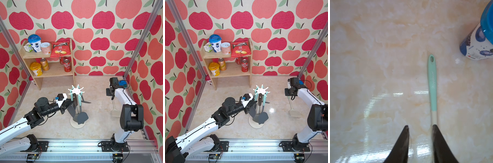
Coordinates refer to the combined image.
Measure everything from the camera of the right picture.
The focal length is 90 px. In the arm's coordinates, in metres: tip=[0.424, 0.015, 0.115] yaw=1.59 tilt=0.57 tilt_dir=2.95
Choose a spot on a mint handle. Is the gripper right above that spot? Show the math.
Mint handle: pixel (432, 78)
Going straight down, the gripper lands at: (413, 108)
Error right in the picture ≈ 0.041 m
Error up in the picture ≈ 0.061 m
Picture right, in the arm's axes = (cos(yaw), sin(yaw)) = (cos(1.59), sin(1.59)) = (-0.019, 1.000)
Picture up, in the arm's axes = (-sin(yaw), cos(yaw)) = (-1.000, -0.019)
Move = error right * picture right + error up * picture up = 0.041 * (-0.019, 1.000) + 0.061 * (-1.000, -0.019) = (-0.062, 0.040) m
Target = tip + move = (0.424, 0.015) + (-0.062, 0.040) = (0.362, 0.055) m
Length of the move = sqrt((-0.062)^2 + 0.040^2) = 0.074 m
Lined up (within 0.02 m)? 0.074 >= 0.02, so no
